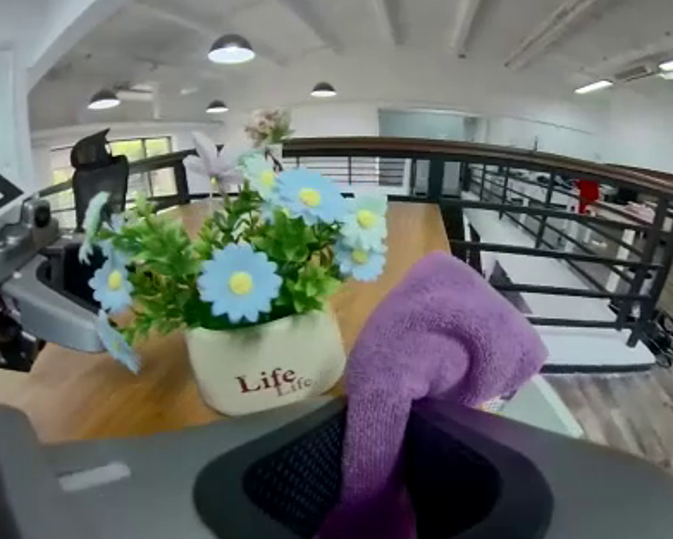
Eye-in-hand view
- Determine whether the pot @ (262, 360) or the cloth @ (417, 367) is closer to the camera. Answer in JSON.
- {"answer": "cloth"}
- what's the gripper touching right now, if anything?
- a purple cloth
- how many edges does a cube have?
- a cube has 12 edges.
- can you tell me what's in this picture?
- a purple cloth is held up next to a white pot of fake-looking blue flowers on a wooden surface, with black railings and hanging lamps in a bright room behind.
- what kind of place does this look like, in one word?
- office
